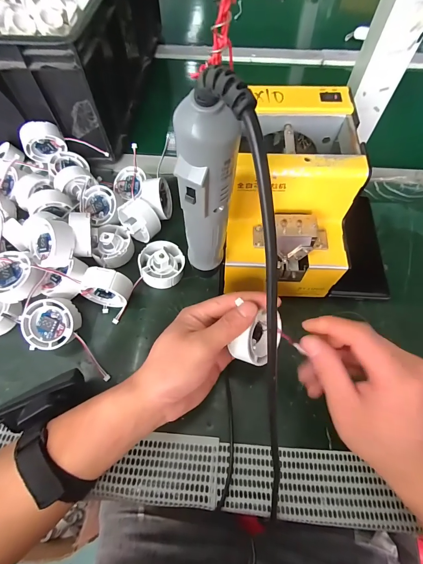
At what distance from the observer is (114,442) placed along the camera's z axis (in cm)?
23.2

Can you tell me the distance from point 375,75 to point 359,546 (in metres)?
0.576

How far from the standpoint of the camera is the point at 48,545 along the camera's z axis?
0.711 meters

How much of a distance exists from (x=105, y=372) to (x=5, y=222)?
0.218 m

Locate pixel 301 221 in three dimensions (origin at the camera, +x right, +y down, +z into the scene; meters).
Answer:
(0.087, -0.058, 0.279)

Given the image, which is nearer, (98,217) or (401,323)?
(401,323)

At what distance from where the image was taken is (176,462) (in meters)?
0.278

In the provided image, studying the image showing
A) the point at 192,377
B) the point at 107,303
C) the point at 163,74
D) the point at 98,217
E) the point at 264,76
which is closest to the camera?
the point at 192,377

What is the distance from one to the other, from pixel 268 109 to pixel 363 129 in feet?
0.479

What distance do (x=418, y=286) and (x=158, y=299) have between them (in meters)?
0.322

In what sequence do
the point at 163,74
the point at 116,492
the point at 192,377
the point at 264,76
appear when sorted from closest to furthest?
the point at 192,377 < the point at 116,492 < the point at 163,74 < the point at 264,76

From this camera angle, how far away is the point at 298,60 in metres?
0.618

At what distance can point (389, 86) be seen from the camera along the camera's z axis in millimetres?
312

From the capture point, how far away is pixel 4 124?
1.559ft

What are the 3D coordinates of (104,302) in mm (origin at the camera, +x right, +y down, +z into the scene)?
(-129, 25, 351)

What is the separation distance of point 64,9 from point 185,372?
0.495m

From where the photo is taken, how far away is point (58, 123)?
402 mm

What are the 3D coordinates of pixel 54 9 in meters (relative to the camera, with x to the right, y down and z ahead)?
(-0.208, -0.362, 0.386)

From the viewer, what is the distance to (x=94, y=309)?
351 mm

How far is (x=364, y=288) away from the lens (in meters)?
0.350

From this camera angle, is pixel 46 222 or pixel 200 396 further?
pixel 46 222

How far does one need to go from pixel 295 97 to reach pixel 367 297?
9.23 inches

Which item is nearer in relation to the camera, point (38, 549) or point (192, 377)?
point (192, 377)
